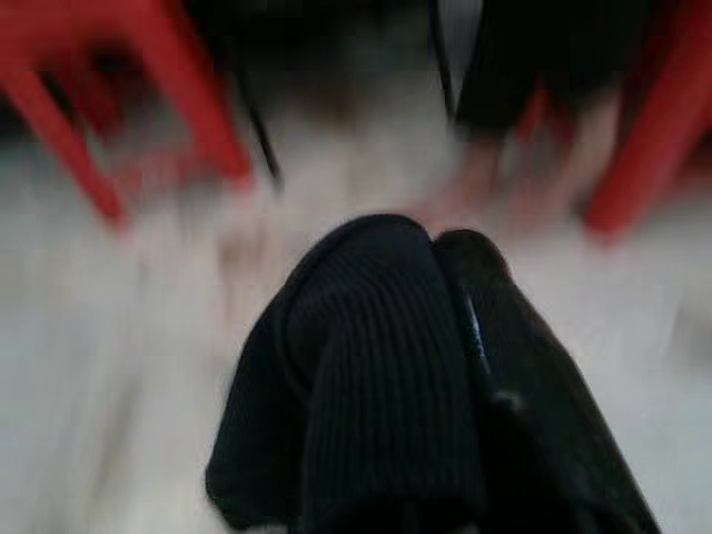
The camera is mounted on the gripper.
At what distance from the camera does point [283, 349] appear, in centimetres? Roughly 7.2 centimetres
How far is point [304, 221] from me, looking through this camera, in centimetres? Roughly 93.0 centimetres
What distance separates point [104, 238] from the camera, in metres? Roughly 0.971 metres
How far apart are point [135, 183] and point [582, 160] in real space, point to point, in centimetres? Roughly 82.8 centimetres
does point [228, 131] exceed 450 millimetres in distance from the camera Yes
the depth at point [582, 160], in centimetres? Roughly 73.2 centimetres
